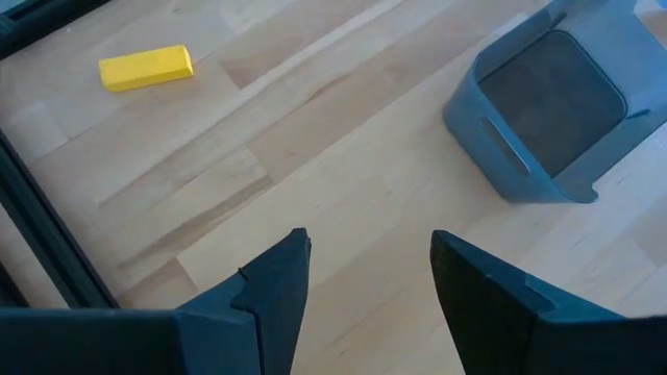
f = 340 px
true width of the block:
1 inch
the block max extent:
3 inches
